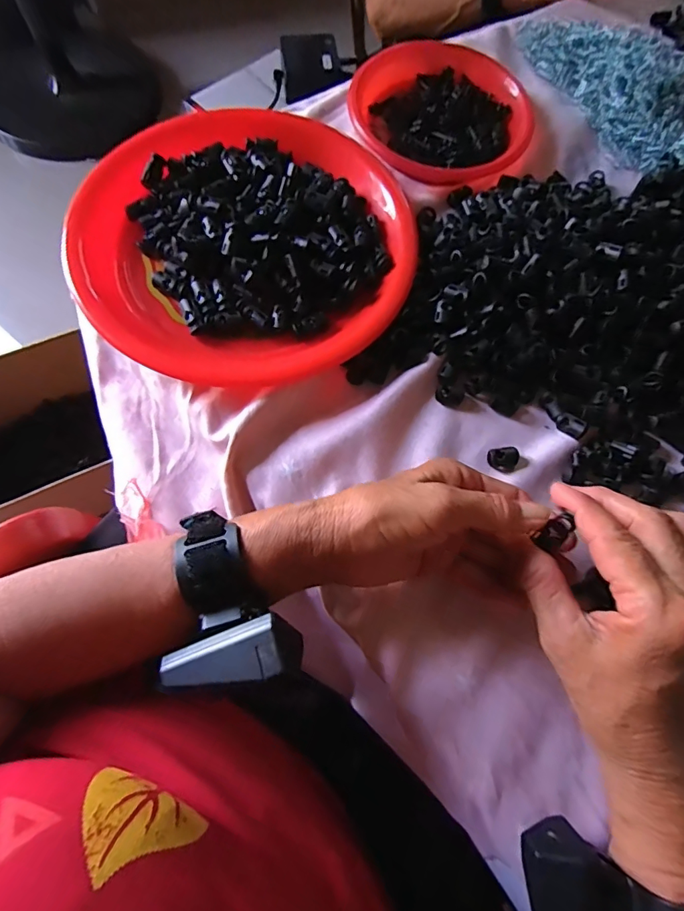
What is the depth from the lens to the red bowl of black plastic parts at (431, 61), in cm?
43.0
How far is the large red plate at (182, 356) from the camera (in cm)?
37.1
